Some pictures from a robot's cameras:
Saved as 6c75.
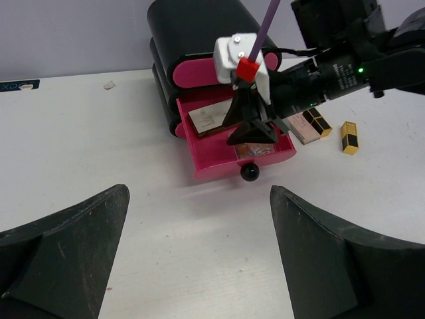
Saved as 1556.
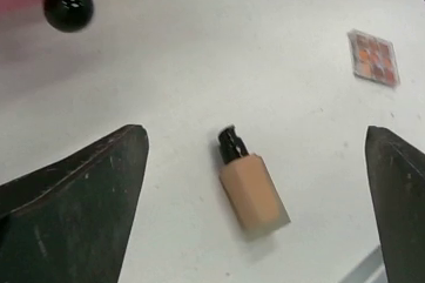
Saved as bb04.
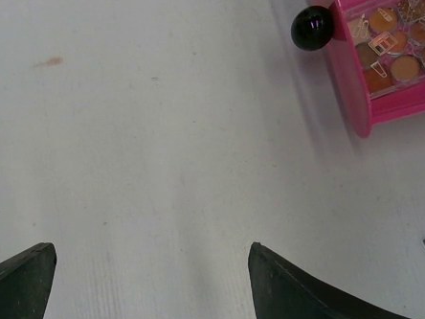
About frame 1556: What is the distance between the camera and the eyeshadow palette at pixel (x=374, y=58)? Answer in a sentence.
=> It's about 61 cm away.
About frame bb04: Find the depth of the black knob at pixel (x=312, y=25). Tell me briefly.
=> Somewhere near 26 cm.
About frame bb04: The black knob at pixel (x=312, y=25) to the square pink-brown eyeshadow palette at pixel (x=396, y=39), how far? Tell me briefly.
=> Around 7 cm, point to point.
